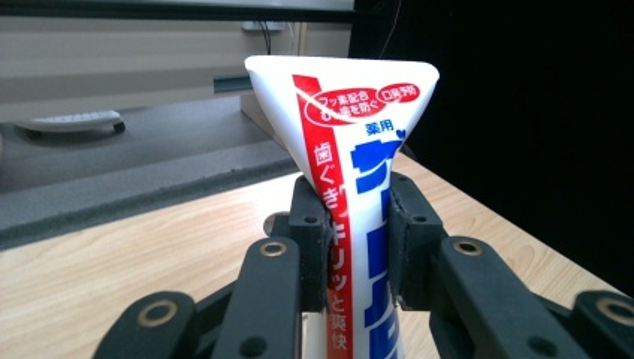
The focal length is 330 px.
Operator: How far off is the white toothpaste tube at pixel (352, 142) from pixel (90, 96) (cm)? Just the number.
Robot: 128.8
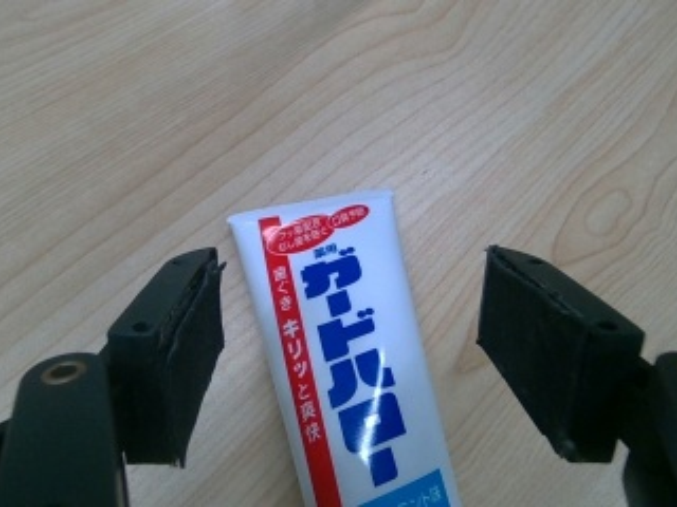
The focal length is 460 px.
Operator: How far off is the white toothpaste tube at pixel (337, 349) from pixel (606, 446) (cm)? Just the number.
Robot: 8.0
